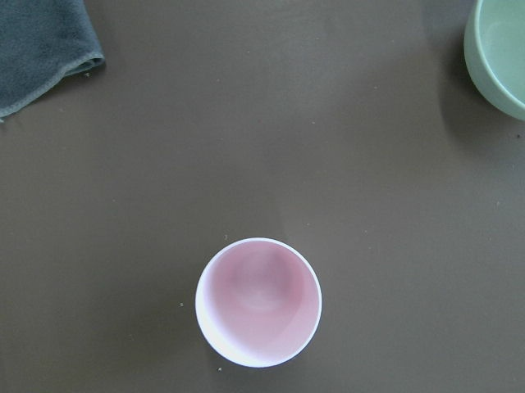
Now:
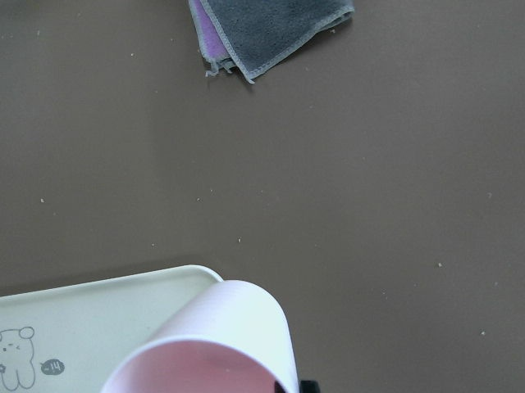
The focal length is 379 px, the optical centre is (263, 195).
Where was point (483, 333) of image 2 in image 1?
[219, 369]
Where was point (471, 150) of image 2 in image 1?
[211, 195]
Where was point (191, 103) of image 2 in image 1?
out of view
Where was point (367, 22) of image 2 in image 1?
[119, 69]
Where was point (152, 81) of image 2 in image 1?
out of view
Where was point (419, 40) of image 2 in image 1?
[167, 90]
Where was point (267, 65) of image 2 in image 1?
[20, 103]
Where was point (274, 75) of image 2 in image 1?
[28, 114]
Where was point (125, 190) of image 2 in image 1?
out of view
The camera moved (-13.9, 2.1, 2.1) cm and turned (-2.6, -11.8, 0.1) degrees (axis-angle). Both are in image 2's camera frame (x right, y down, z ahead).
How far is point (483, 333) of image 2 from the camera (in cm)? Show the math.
Same point in image 1: (219, 369)
Lens distortion: small
Corrected for the turn = (219, 369) rotated by (2.6, 11.8, -0.1) degrees = (298, 348)
Shift in x = 298 − 483 = -185 px
Pixels from centre = 298 − 263 = 35 px
Depth = (focal length × move right − pixels from centre × move ahead) ÷ shift = (379 × (-13.9) − 35 × 2.1) ÷ (-185) = (-5268.1 − 73.5) ÷ (-185) = -5341.6 ÷ (-185) = 28.9 cm
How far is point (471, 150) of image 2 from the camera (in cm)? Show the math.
Same point in image 1: (211, 195)
Lens distortion: small
Corrected for the turn = (211, 195) rotated by (2.6, 11.8, -0.1) degrees = (289, 178)
Shift in x = 289 − 471 = -182 px
Pixels from centre = 289 − 263 = 26 px
Depth = (focal length × move right − pixels from centre × move ahead) ÷ shift = (379 × (-13.9) − 26 × 2.1) ÷ (-182) = (-5268.1 − 54.6) ÷ (-182) = -5322.7 ÷ (-182) = 29.2 cm
